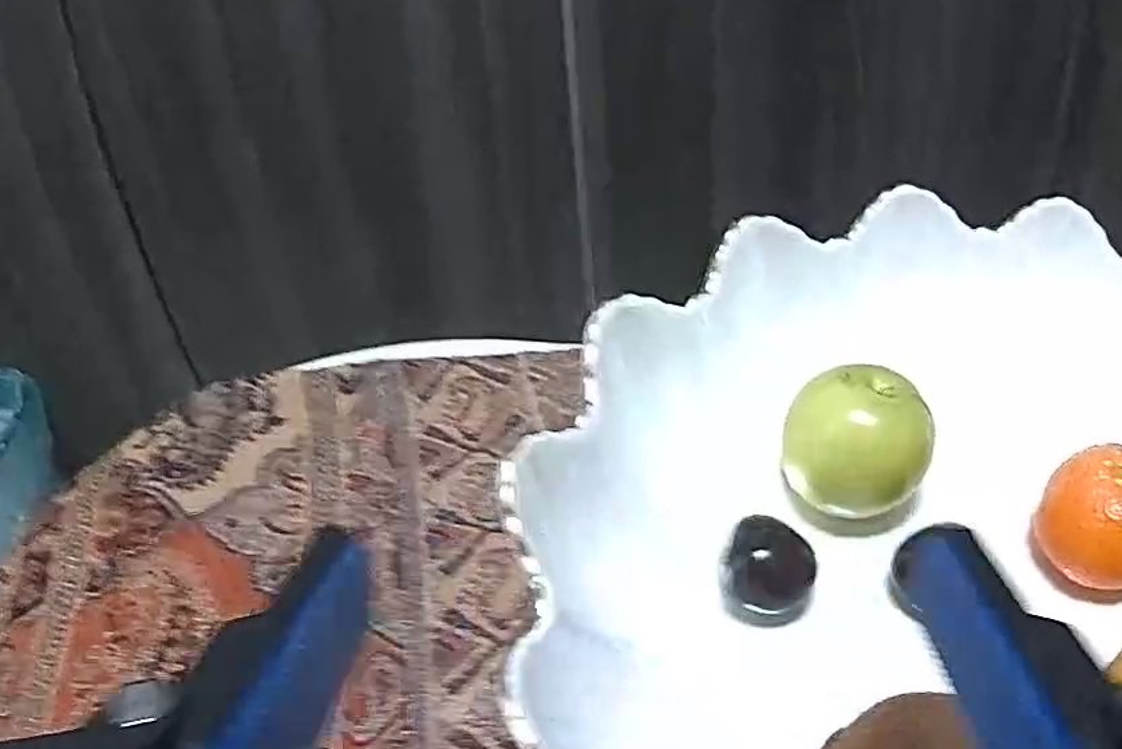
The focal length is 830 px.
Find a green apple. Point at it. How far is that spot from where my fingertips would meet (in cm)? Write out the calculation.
Where the fingertips would meet: at (644, 532), depth ≈ 13.1 cm
Green apple: at (857, 441), depth ≈ 22.9 cm
Forward = object depth - fingertip depth = 22.9 - 13.1 = 9.8 cm
Right of the fingertips ≈ 6.1 cm
Down from the fingertips ≈ 0.1 cm
Total distance = √(forward² + right² + down²) = √(9.8² + 6.1² + 0.1²) = 11.5 cm
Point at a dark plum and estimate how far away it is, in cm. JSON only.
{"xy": [766, 568], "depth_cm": 21.6}
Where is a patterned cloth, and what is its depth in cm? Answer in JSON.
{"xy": [335, 481], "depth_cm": 27.8}
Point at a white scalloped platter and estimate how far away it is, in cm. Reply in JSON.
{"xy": [1058, 291], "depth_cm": 27.9}
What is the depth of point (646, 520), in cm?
22.6
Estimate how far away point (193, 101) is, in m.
0.563
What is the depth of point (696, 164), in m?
0.665
